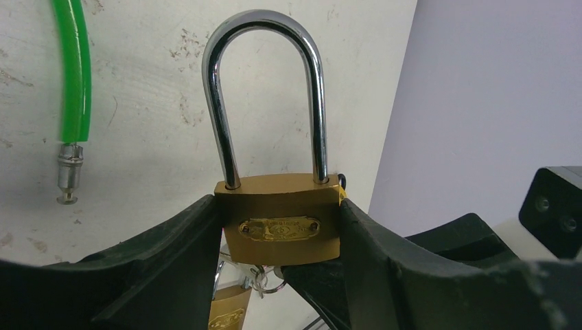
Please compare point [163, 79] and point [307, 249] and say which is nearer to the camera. Between point [163, 79] and point [307, 249], the lens is nearest to point [307, 249].
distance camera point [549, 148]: Looking through the camera, point [549, 148] is about 54.1 cm away.
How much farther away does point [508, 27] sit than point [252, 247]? The distance from the camera to point [508, 27] exceeds that to point [252, 247] by 44.9 cm.
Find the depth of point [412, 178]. The distance between the camera and point [412, 178] comes out to 66.2 cm.
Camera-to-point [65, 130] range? The camera sees point [65, 130] at a depth of 15.4 cm.
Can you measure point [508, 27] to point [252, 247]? Point [508, 27] and point [252, 247] are 71.5 cm apart.
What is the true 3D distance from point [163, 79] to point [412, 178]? The vector from point [163, 79] to point [412, 178] has a length of 59.1 cm.
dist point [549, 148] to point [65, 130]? The straight-line distance between point [549, 148] and point [65, 130] is 71.2 cm.
